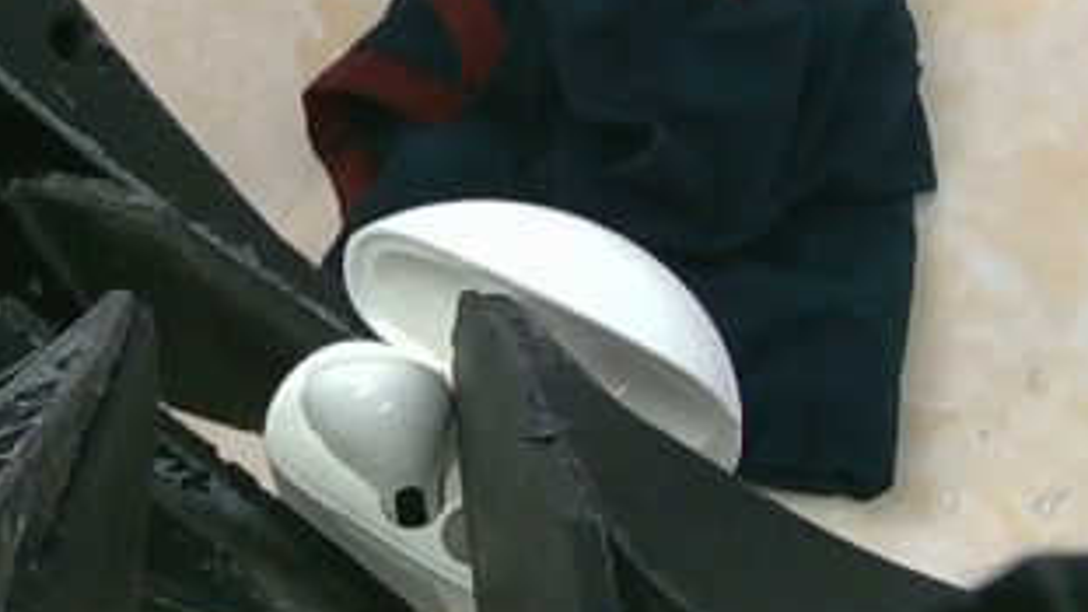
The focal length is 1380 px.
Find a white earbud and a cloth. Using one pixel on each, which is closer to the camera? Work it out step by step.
White earbud: pixel (376, 410), depth ≈ 14.6 cm
Cloth: pixel (666, 50), depth ≈ 42.3 cm
Comparison: 14.6 < 42.3
Closer: white earbud
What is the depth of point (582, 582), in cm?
8.3
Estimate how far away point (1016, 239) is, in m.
0.423
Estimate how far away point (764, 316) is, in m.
0.381
